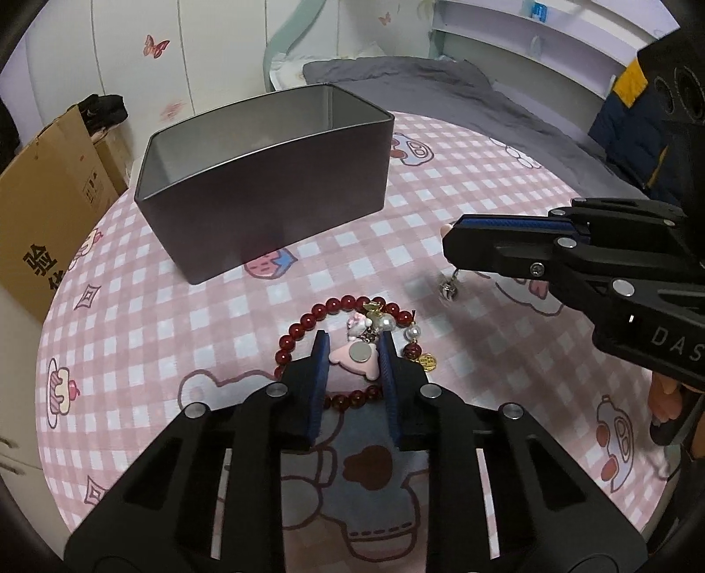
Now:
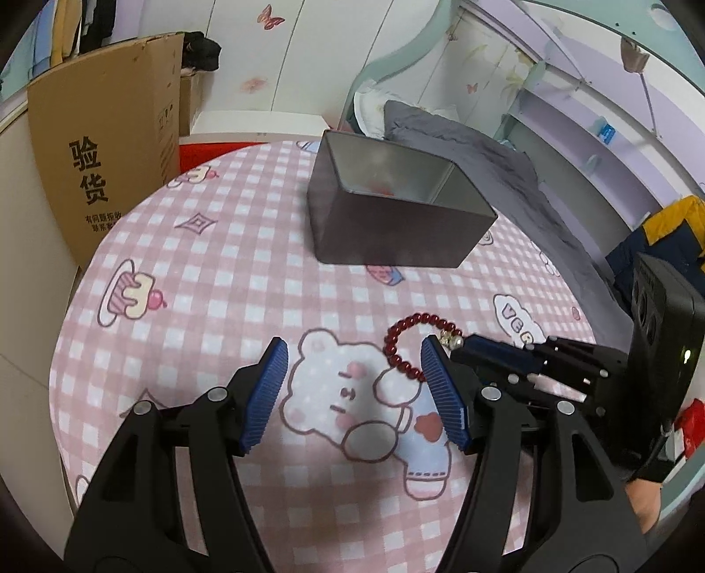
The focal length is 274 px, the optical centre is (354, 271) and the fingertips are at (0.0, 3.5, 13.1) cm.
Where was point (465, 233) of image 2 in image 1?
[362, 159]
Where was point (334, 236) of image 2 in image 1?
[184, 247]
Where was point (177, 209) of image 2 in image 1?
[74, 289]
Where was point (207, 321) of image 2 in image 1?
[106, 398]
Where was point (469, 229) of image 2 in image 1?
[363, 151]
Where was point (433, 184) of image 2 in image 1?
[321, 120]
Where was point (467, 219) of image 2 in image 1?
[346, 138]
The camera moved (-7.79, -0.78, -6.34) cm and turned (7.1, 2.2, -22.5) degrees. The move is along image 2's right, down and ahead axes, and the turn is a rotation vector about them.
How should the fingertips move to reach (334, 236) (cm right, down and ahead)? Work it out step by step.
Match in image 1: (184, 247)
Lens distortion: too large to triangulate
Depth by eye ≈ 18.3 cm
Right of the camera = (x − centre x) × depth ÷ focal length = (334 − 354) × 18.3 ÷ 274 = -1.3 cm
Down from the camera = (y − centre y) × depth ÷ focal length = (236 − 271) × 18.3 ÷ 274 = -2.3 cm
From the fingertips = (right, down, depth) − fingertips = (-1.3, -2.3, 18.3) − (0.0, 3.5, 13.1) = (-1.3, -5.8, 5.2) cm
Is that point where the fingertips would close? no
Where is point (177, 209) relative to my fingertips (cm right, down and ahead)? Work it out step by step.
Match in image 1: (74, 289)
Lens distortion: too large to triangulate
Depth by eye ≈ 18.9 cm
Right of the camera ≈ -14.8 cm
Down from the camera ≈ -5.1 cm
From the fingertips = (right, down, depth) − fingertips = (-14.8, -5.1, 18.9) − (0.0, 3.5, 13.1) = (-14.8, -8.6, 5.8) cm
Is that point where the fingertips would close? no
